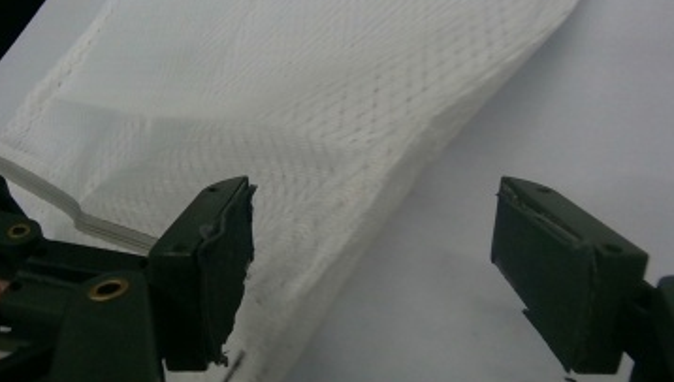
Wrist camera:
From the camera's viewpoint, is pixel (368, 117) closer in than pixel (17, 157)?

Yes.

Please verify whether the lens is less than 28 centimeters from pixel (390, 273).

Yes.

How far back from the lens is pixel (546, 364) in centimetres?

12.4 centimeters.

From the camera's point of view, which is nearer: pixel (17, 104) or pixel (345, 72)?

Pixel (345, 72).

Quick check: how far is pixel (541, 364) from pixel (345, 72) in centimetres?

15.0 centimeters.

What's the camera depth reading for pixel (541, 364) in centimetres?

12.5 centimeters.

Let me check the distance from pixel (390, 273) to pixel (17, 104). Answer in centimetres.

38.4 centimeters.

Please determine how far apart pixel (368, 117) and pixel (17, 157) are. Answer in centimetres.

30.2 centimeters.

